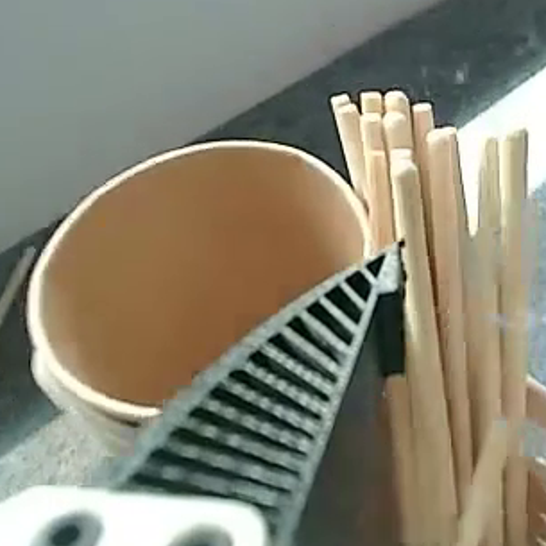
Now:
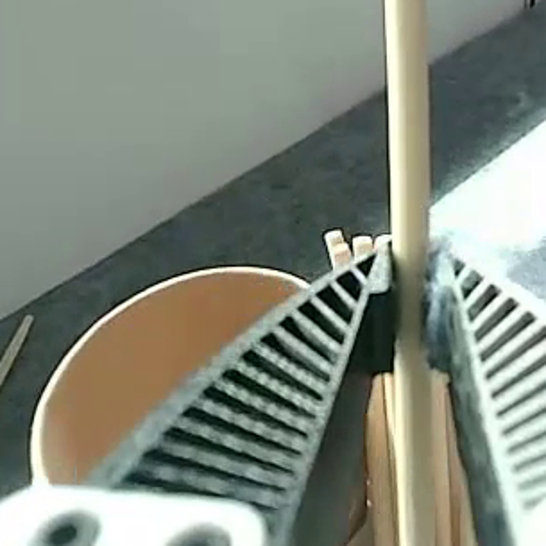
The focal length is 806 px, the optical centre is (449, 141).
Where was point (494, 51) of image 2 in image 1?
out of view
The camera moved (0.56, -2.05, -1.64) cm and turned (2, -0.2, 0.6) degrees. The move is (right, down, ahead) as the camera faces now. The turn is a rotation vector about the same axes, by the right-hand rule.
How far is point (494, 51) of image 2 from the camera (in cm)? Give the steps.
Same point in image 1: out of view, so can't triangulate
Depth ~ 60.7 cm
